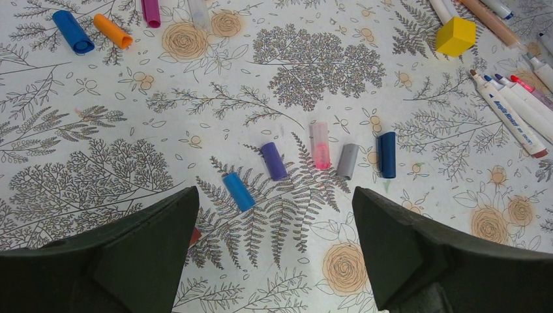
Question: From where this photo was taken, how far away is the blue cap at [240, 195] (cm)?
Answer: 21.6 cm

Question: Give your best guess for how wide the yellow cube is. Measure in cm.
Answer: 3.8 cm

